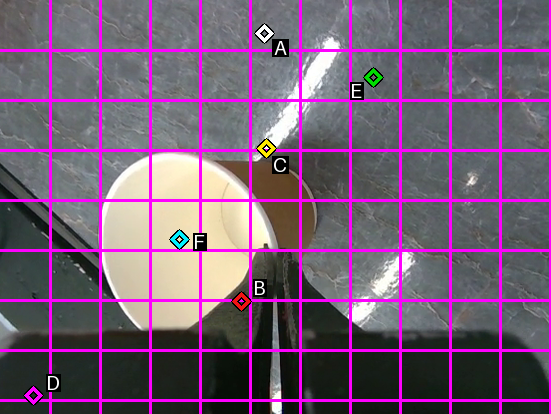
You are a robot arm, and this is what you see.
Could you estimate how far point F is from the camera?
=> approx. 20.6 centimetres
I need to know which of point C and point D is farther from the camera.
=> point C
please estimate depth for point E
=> approx. 20.4 centimetres
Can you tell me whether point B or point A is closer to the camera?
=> point B
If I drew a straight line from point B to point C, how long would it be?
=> approx. 15.4 centimetres
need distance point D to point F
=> approx. 17.7 centimetres
